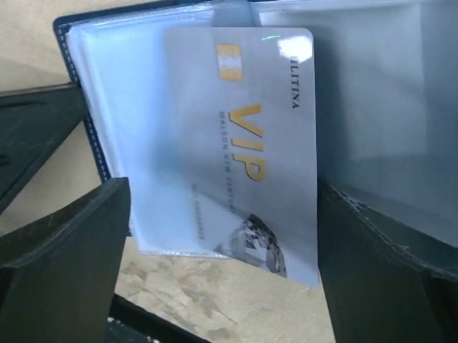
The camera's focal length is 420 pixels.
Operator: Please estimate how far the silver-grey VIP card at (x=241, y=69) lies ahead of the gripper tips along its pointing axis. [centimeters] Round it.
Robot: 2
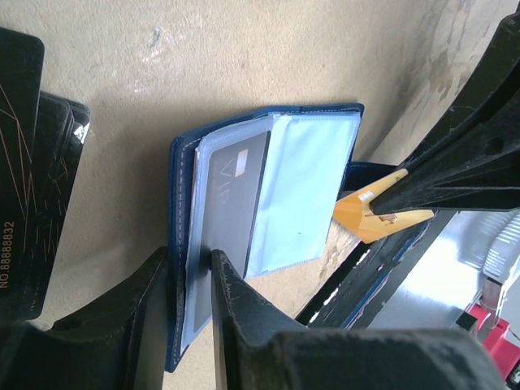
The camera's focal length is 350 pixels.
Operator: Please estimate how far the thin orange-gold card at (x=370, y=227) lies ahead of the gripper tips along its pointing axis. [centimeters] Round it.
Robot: 7
